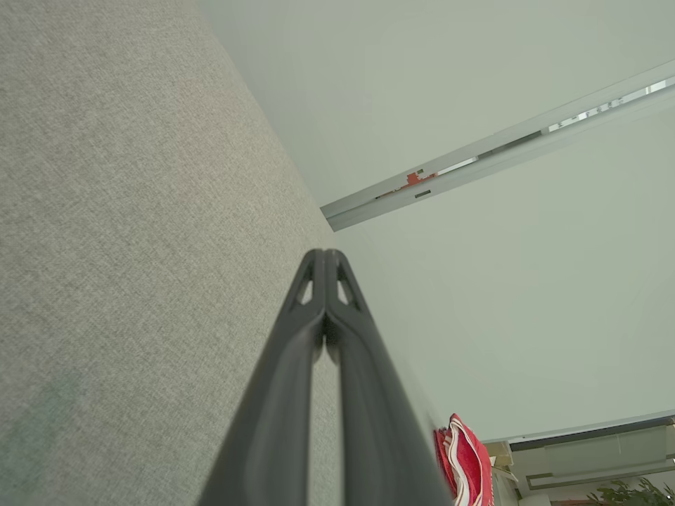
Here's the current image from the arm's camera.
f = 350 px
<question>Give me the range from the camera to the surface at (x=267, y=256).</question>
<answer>29 centimetres</answer>
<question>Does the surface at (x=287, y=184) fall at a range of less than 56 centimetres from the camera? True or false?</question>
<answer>True</answer>
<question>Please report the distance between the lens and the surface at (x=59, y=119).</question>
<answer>16 centimetres</answer>
